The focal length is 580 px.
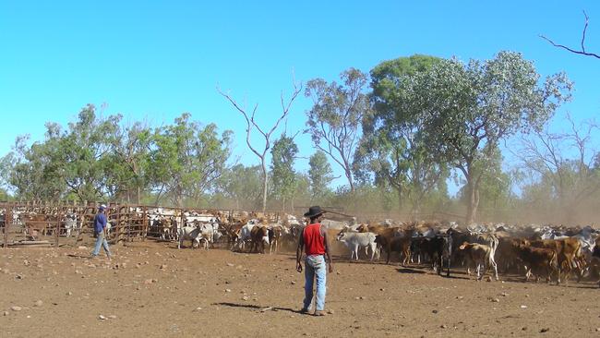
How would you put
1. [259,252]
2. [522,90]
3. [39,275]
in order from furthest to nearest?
[522,90] > [259,252] > [39,275]

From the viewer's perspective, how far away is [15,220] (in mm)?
28031

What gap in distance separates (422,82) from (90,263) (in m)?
22.8

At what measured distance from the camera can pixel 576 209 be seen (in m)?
50.0

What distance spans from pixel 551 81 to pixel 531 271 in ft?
63.6

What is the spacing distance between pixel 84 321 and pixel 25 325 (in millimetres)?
870

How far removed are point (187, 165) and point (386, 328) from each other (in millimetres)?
44911

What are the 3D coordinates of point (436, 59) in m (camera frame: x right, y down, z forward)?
(12.40, -9.97, 53.16)

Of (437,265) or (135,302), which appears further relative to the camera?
(437,265)

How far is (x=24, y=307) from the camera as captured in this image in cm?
1045

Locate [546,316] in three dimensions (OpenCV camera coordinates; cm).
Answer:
(406, 243, 964)

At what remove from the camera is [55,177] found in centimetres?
5309

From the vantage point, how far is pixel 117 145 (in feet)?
178

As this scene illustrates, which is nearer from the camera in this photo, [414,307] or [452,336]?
[452,336]

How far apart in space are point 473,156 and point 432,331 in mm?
27728

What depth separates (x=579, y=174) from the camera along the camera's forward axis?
53031 mm

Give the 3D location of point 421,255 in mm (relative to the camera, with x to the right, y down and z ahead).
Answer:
(4206, 2991, 20219)

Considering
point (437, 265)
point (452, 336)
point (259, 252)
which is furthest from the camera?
point (259, 252)

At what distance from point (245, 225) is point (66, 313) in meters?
15.5

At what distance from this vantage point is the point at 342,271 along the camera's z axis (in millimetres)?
17250

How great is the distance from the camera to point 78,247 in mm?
22812

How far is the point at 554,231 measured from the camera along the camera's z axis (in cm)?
2252

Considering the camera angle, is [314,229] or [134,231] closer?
[314,229]
